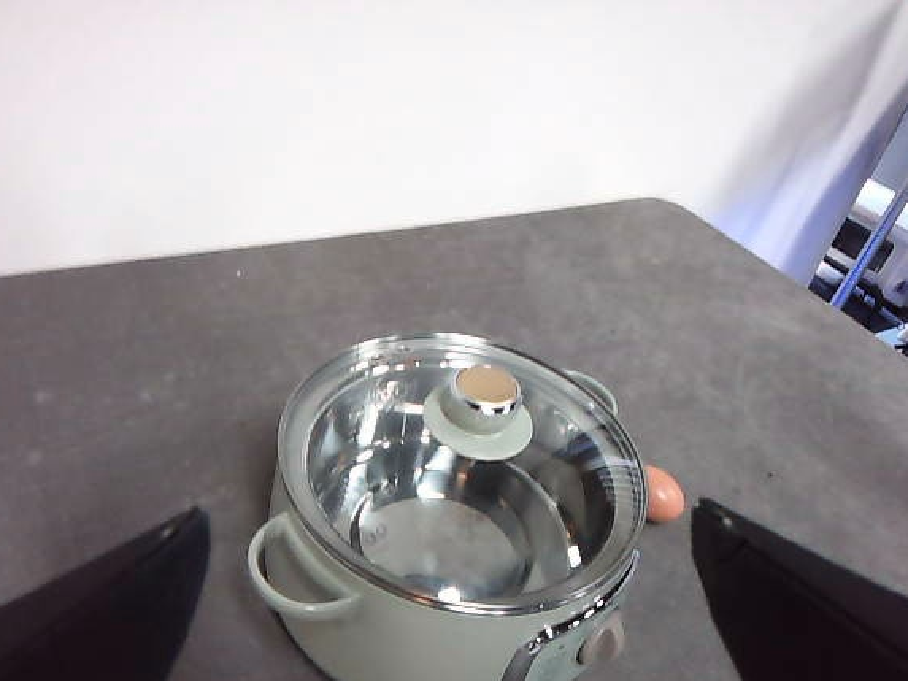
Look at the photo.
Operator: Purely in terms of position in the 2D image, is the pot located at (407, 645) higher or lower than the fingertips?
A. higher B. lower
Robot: B
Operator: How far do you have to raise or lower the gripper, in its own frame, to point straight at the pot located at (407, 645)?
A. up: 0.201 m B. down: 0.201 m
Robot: B
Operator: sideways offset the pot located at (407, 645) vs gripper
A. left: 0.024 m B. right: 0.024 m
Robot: A
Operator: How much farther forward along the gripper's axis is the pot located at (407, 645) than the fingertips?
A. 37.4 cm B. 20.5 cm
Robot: B
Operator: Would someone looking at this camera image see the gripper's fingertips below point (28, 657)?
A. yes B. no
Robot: B
